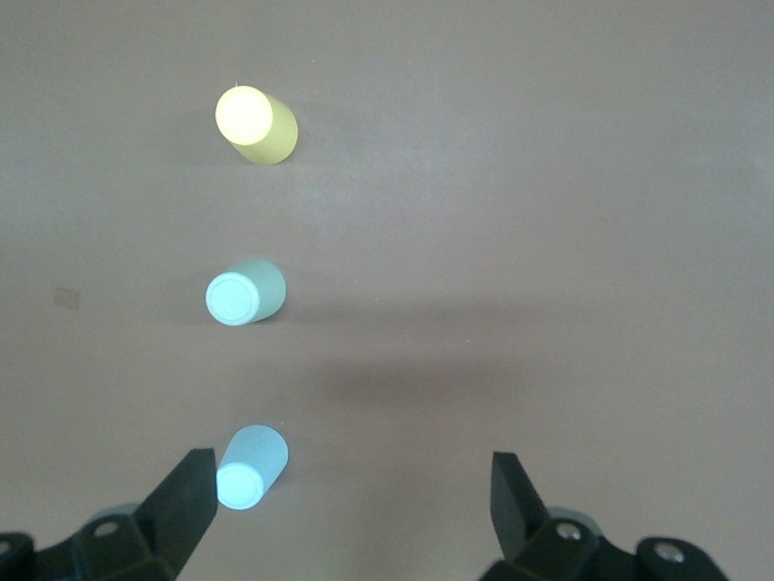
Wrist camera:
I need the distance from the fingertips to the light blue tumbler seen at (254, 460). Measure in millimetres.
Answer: The light blue tumbler seen at (254, 460) is 406 mm away.
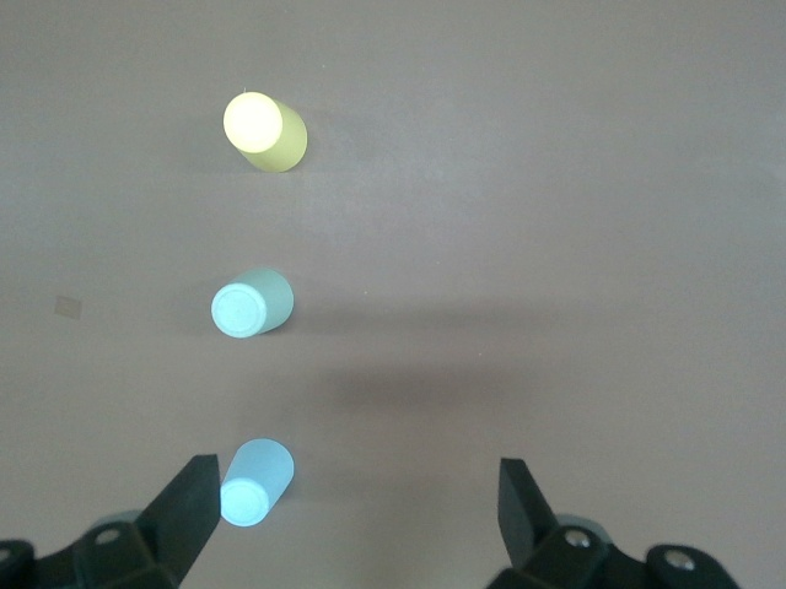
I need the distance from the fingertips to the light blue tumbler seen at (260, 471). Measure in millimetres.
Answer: The light blue tumbler seen at (260, 471) is 409 mm away.
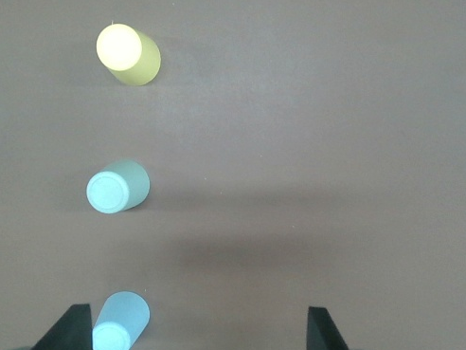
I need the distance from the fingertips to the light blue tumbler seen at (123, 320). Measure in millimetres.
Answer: The light blue tumbler seen at (123, 320) is 401 mm away.
